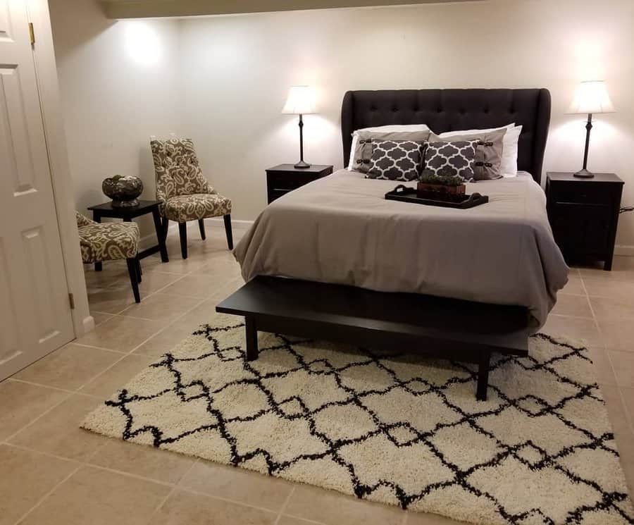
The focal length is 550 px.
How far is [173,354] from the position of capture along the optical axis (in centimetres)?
306

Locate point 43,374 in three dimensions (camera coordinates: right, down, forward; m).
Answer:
(-1.42, 0.58, 2.87)

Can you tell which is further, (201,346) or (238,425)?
(201,346)

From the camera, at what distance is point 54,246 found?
9.94ft

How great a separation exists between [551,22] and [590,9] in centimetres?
29

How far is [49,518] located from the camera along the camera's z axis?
6.31ft

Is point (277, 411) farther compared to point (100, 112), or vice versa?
point (100, 112)

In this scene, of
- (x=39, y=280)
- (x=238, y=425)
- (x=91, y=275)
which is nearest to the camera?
(x=238, y=425)

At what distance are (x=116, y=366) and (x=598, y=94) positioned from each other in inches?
157

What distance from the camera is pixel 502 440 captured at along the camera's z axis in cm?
228

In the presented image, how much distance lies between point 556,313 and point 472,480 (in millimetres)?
1869

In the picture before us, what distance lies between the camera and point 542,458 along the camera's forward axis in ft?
7.12

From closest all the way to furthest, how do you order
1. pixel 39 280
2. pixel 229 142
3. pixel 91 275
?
pixel 39 280 → pixel 91 275 → pixel 229 142

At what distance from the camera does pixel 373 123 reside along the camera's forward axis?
5.02m

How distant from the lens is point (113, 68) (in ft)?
15.2

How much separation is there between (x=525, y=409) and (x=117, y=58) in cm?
418

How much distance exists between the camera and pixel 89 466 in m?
2.18

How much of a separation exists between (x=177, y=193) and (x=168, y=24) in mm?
1687

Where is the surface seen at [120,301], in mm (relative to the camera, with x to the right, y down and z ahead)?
(-1380, 276, 3859)

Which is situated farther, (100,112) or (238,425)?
(100,112)

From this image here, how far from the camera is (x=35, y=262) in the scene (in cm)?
291

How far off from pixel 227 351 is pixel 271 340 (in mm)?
264

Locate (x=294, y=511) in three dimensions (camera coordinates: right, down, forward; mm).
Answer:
(-78, 878, 1939)
